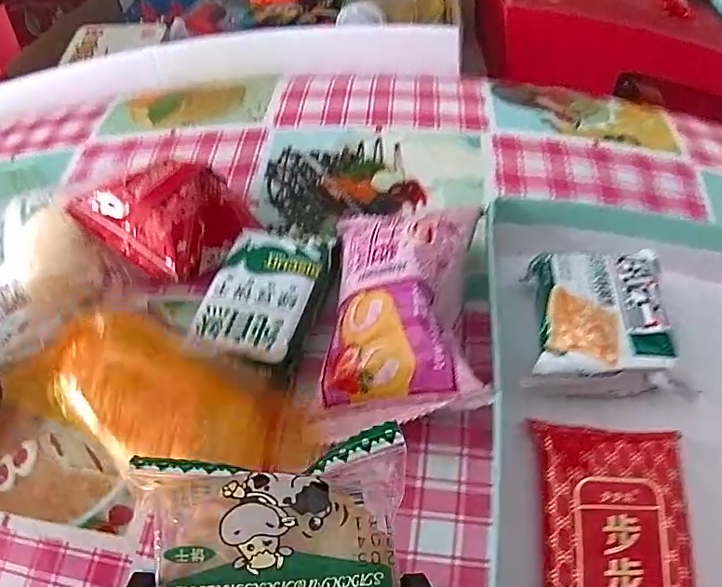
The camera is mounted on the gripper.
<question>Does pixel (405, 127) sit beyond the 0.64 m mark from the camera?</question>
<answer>no</answer>
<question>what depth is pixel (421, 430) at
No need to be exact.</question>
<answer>around 20 cm</answer>
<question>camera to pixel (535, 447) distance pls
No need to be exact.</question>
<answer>around 19 cm</answer>
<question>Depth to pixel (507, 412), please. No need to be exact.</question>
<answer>around 20 cm</answer>
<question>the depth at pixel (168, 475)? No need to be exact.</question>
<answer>around 11 cm</answer>
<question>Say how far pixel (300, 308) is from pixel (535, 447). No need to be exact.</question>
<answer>around 10 cm</answer>
